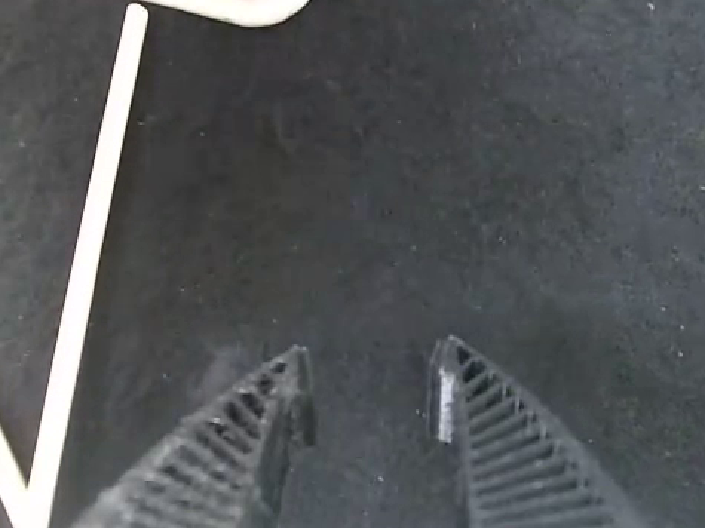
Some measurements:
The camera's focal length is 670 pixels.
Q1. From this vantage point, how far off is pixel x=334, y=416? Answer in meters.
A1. It's about 0.165 m away.

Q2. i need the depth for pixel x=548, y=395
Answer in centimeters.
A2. Depth: 16.4 cm.

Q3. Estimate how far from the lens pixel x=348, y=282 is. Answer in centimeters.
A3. The camera is 17.2 cm from pixel x=348, y=282.

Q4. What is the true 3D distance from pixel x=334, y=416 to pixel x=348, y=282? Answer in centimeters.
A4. Around 3.4 cm, point to point.

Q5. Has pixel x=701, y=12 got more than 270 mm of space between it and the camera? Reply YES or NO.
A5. NO

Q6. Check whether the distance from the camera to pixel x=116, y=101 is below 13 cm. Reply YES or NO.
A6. NO

